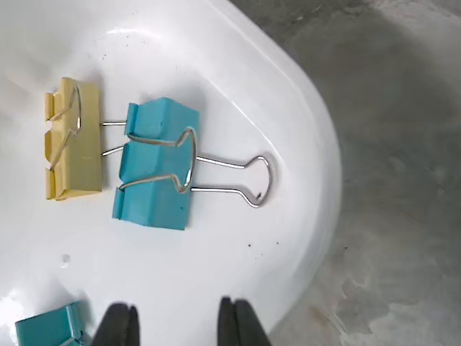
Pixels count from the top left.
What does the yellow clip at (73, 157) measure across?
roughly 1.0 inches

